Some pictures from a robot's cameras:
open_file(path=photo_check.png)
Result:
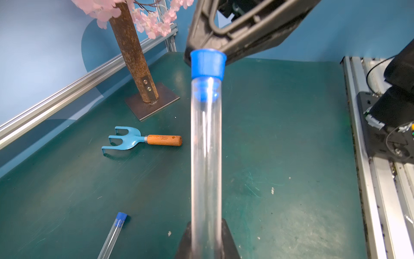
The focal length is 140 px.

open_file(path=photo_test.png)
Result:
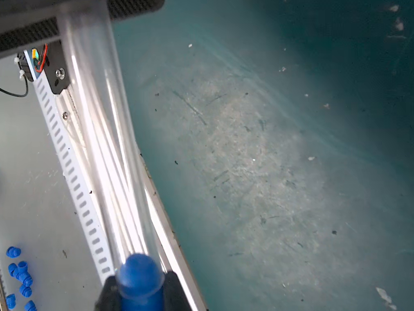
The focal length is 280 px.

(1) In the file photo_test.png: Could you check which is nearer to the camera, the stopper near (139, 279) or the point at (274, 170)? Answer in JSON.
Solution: {"result": "stopper near (139, 279)"}
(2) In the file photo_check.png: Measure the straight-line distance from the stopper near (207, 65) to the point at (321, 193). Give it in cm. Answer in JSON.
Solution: {"result_cm": 28.8}
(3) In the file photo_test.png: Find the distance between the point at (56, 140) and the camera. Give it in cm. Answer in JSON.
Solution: {"result_cm": 33.8}
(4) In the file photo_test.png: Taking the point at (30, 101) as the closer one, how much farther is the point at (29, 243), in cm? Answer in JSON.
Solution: {"result_cm": 6.0}
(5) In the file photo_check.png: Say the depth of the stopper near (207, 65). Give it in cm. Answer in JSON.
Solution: {"result_cm": 6.1}
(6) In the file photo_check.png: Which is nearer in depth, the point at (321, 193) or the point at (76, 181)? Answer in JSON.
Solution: {"result": "point at (321, 193)"}
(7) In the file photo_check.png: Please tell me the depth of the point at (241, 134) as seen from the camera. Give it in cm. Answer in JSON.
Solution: {"result_cm": 33.3}
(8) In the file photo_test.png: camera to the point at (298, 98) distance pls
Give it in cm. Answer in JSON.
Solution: {"result_cm": 19.2}
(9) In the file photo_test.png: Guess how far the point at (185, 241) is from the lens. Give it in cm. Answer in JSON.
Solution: {"result_cm": 25.3}
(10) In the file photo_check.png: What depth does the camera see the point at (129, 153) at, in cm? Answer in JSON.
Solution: {"result_cm": 33.5}
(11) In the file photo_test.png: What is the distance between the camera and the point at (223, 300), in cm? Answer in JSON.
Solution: {"result_cm": 24.2}
